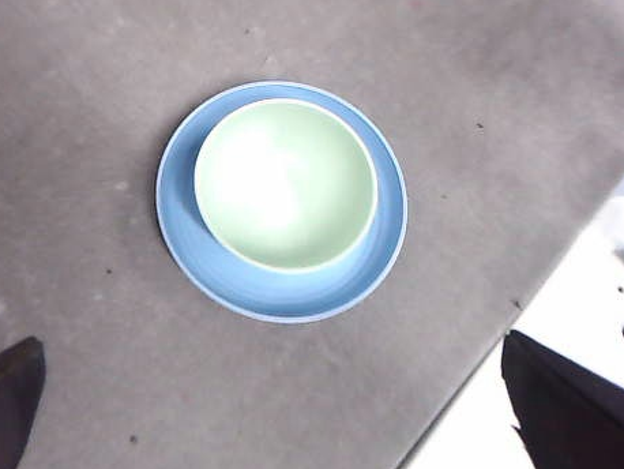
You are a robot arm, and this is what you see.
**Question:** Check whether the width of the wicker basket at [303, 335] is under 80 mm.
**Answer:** I can't answer that: there isn't a wicker basket in the photo.

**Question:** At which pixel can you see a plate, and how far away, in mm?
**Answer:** [181, 232], 479 mm

